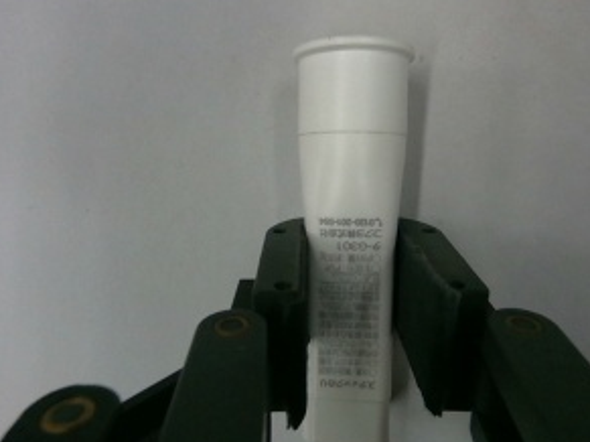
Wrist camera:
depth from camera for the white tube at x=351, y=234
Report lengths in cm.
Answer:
8.0 cm.
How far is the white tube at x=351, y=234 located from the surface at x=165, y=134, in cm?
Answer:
7.1 cm.
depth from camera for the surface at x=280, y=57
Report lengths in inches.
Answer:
4.5 in.
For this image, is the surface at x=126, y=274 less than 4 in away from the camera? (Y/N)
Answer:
N.
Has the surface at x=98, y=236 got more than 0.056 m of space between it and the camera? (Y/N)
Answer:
Y.
